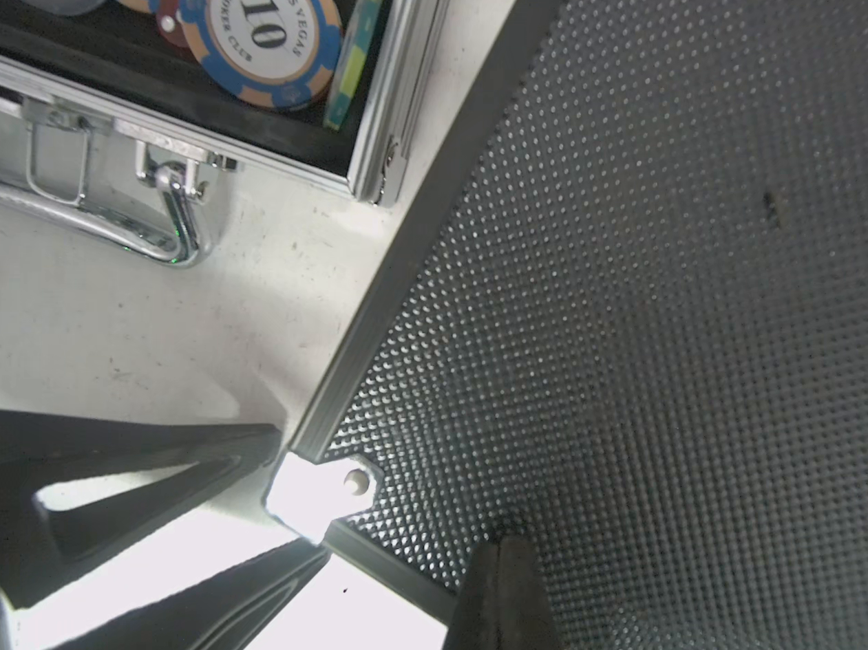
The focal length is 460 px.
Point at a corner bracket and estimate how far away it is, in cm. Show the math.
Location: (316, 496)
Edge pixels: (279, 467), (363, 512)
Size in pixels = √((363 − 279)² + (512 − 467)²) = 95 px
Physical size ≈ 2.0 cm
Distance = focal length × physical size ÷ size in pixels = 460 × 2.0 ÷ 95 = 9.7 cm
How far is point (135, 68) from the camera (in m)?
0.141
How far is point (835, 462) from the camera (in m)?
0.100
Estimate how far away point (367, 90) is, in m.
0.133
